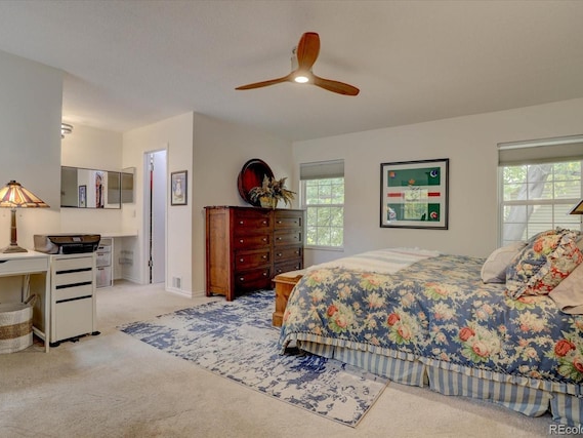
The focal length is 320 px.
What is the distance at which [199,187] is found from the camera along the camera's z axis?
440 centimetres

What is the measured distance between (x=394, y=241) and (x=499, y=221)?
1365mm

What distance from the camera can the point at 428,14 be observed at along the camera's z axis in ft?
7.22

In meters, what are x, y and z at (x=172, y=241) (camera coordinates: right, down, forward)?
(-1.67, 0.32, 4.53)

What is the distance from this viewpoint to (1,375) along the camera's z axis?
7.00 feet

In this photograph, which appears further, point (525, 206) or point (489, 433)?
point (525, 206)

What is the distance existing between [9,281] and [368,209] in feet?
14.6

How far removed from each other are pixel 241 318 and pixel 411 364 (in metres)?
1.86

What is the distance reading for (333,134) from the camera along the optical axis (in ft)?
18.0

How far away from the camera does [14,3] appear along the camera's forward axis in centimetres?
209

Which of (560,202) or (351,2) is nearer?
(351,2)

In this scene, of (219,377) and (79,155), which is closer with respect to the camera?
(219,377)

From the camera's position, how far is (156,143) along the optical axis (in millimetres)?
4822

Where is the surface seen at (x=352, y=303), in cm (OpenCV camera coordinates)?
(42, 58, 223)

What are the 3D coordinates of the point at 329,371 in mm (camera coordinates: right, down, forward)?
(262, 1058, 2249)

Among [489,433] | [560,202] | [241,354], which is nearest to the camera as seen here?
[489,433]

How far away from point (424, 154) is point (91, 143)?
502 centimetres

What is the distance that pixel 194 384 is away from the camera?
6.81 ft

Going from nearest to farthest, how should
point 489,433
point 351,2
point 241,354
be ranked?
point 489,433 < point 351,2 < point 241,354

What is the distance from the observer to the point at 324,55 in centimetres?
277

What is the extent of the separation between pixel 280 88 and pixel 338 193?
2477 millimetres

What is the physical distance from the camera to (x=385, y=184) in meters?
5.00

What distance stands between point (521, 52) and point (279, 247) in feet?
11.7
